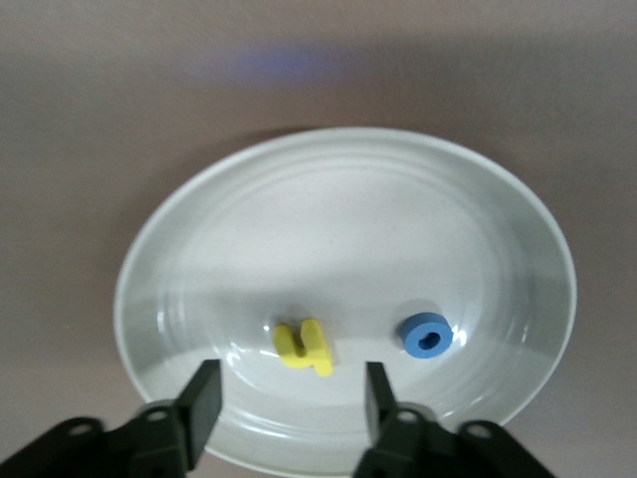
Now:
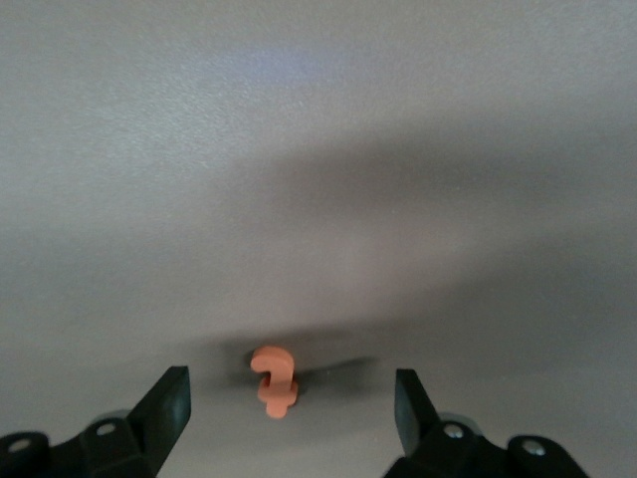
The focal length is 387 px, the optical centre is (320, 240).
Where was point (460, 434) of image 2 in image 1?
on the gripper
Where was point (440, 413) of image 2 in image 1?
on the gripper
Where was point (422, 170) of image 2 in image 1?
out of view
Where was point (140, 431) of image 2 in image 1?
on the gripper
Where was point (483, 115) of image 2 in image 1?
out of view
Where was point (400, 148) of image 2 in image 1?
out of view
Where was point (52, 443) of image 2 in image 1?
on the gripper
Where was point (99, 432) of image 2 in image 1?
on the gripper
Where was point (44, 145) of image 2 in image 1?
out of view
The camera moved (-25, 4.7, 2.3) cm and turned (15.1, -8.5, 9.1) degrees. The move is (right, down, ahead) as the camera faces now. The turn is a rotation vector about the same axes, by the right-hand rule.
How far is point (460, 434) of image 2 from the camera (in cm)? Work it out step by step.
Same point in image 1: it moves with the camera, so can't triangulate
Depth ≈ 10.4 cm
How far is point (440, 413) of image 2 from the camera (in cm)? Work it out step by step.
Same point in image 1: it moves with the camera, so can't triangulate
Depth ≈ 16.7 cm
